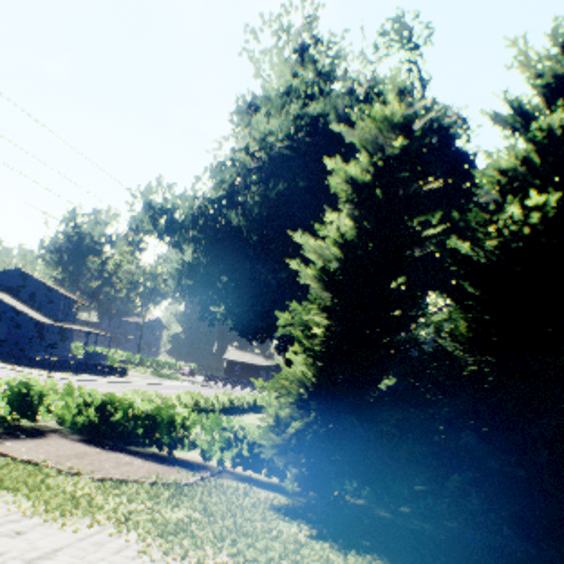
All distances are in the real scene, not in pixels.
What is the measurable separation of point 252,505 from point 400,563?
4.36m

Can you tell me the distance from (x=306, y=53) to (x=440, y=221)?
41.1 feet

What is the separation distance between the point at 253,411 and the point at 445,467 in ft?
117

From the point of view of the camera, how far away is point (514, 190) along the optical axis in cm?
1641

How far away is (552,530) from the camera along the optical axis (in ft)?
44.0

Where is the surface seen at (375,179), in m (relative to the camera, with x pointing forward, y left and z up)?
(16.88, -2.44, 2.61)

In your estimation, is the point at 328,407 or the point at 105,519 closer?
the point at 105,519

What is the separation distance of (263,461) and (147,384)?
42.4 metres

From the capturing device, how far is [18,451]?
15.9 m

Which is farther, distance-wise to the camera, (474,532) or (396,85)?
(396,85)

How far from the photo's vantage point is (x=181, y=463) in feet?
62.2

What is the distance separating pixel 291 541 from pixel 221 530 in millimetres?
1630

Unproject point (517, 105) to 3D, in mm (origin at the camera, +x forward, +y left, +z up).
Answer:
(16988, -6069, 4393)

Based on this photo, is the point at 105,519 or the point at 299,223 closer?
the point at 105,519

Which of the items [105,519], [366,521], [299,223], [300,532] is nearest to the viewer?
[105,519]

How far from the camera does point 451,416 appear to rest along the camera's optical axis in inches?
590

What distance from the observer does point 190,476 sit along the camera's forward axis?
1718 cm

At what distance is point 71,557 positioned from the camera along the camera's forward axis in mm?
8770

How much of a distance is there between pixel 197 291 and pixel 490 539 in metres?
25.7

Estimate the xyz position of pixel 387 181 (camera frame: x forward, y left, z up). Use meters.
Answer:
(17.71, -2.92, 2.67)

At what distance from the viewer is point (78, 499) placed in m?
12.0

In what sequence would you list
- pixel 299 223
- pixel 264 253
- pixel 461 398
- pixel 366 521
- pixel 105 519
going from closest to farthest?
pixel 105 519 < pixel 461 398 < pixel 366 521 < pixel 299 223 < pixel 264 253

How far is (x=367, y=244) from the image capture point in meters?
16.6
